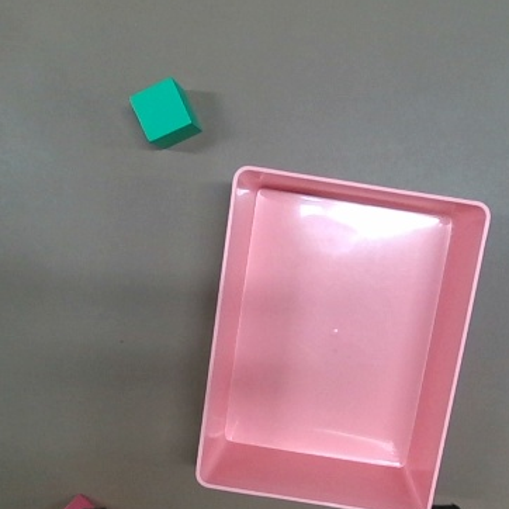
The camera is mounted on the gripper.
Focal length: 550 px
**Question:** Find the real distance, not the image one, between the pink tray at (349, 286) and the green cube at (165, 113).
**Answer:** Approximately 26.4 centimetres

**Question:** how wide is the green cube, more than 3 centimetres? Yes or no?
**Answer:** Yes

